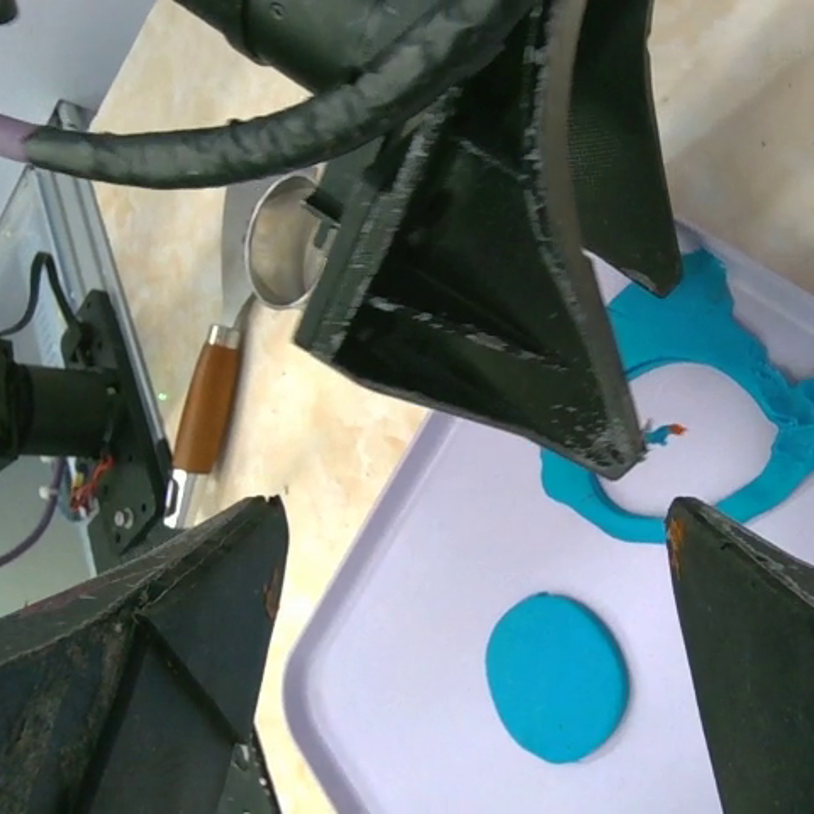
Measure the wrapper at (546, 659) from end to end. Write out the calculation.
Real size: about 6.1 cm
Endpoints: (516, 605), (597, 748)
Apparent size = sqrt((597 - 516)^2 + (748 - 605)^2) = 164 px
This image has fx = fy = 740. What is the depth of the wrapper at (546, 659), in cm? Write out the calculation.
Distance = focal length * real size / apparent size = 740 * 6.1 / 164 = 27.5 cm
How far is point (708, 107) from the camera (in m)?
0.269
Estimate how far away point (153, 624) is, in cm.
9.0
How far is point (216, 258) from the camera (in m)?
0.470
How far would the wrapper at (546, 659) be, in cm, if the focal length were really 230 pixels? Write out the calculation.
Distance = focal length * real size / apparent size = 230 * 6.1 / 164 = 8.6 cm
